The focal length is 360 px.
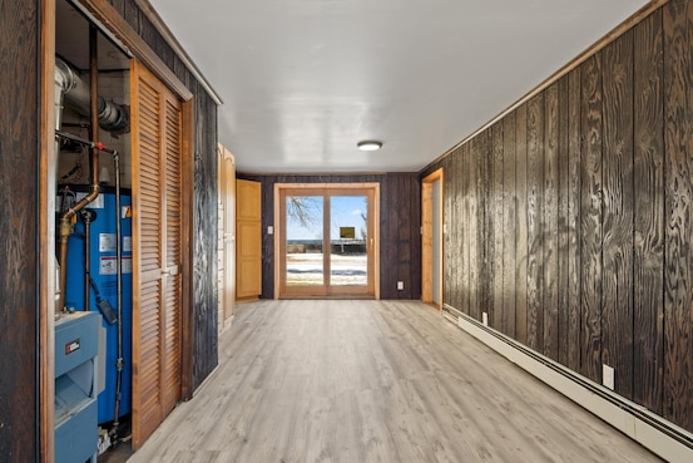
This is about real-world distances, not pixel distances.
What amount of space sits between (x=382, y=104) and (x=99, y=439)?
10.2ft

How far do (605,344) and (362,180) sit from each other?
476 cm

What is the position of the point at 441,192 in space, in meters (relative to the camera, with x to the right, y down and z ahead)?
(1.43, -0.59, 5.50)

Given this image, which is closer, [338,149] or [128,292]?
[128,292]

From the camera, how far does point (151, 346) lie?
206 centimetres

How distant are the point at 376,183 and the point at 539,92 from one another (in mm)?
3694

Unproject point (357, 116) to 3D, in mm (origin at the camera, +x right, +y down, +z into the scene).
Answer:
(103, -1133, 3525)

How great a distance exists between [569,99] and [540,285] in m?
1.44

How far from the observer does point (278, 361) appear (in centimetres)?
331

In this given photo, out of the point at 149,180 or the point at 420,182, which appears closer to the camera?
the point at 149,180

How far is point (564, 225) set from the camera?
274 cm

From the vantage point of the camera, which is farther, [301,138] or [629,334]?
[301,138]

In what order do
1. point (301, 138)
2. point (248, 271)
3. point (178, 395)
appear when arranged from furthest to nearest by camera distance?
point (248, 271)
point (301, 138)
point (178, 395)

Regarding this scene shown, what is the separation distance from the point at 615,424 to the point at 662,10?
2.32m

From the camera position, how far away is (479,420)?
2.32 metres

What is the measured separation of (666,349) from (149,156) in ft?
9.82

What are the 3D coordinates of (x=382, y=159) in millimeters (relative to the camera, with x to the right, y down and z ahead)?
(548, -1106, 5566)

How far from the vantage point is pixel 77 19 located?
188cm

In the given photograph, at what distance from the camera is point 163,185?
2173 millimetres

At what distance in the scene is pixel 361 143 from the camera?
14.7 feet

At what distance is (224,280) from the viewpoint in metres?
4.47

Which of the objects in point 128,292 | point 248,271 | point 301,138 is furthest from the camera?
point 248,271

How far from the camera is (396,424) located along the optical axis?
2251 millimetres
